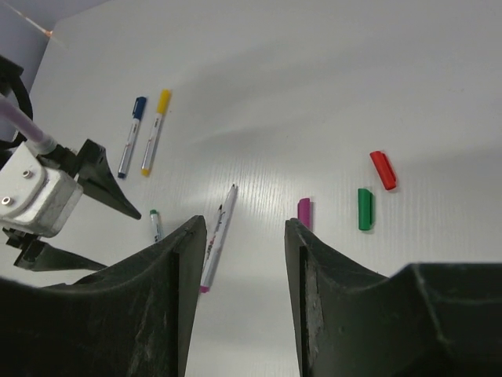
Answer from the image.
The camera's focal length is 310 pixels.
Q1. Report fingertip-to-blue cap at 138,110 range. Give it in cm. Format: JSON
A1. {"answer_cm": 42.0}

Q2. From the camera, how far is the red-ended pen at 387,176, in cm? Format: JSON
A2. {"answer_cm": 30.5}

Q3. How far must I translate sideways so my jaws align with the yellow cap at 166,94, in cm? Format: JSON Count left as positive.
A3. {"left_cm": 14.0}

